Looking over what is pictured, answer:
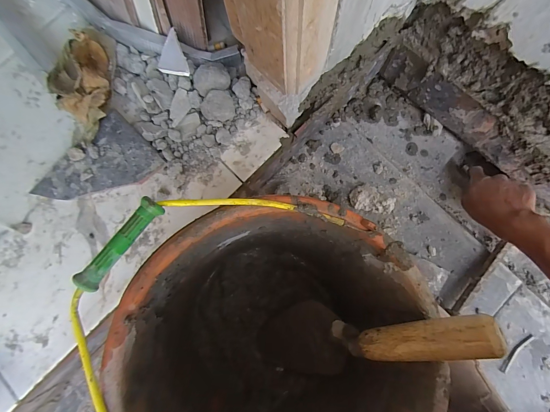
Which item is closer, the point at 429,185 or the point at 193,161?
the point at 193,161

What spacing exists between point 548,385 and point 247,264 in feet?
1.559

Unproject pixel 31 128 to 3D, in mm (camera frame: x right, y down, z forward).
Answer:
(-351, -112, 397)

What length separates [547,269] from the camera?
322 mm

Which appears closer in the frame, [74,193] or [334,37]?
[334,37]

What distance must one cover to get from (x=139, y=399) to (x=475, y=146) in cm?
54.9

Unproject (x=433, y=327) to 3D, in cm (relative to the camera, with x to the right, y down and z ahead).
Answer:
(13.2, 10.1, 22.8)

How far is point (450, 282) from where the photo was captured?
16.83 inches

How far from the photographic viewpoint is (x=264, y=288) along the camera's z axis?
0.398 metres

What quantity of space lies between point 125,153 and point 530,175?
59.0cm

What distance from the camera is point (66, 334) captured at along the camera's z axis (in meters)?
0.357

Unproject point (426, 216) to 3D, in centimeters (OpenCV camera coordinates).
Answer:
(24.3, 1.6, 44.2)

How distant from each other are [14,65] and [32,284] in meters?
0.324

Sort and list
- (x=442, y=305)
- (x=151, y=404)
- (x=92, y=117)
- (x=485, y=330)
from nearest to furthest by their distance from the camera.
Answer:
(x=485, y=330), (x=151, y=404), (x=92, y=117), (x=442, y=305)

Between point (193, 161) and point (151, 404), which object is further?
point (193, 161)

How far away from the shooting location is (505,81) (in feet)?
1.156

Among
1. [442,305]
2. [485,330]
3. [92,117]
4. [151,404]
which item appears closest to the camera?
[485,330]

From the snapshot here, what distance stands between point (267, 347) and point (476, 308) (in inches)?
12.76

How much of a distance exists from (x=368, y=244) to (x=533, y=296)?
360mm

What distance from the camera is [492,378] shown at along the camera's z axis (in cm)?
40.7

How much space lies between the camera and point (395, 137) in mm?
478

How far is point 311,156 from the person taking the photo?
1.501ft

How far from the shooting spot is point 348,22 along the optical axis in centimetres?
24.9
